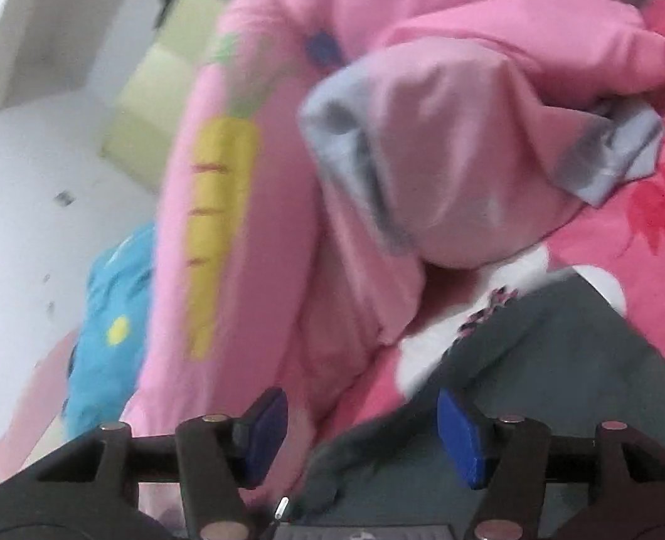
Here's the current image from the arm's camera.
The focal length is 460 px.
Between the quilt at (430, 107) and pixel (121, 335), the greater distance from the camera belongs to pixel (121, 335).
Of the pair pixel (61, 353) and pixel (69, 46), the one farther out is pixel (69, 46).
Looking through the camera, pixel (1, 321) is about 53.3 inches away.
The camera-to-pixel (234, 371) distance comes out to 16.0 inches.
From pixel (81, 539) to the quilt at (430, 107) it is 12.3 inches.
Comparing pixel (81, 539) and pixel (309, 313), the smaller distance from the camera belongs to pixel (81, 539).
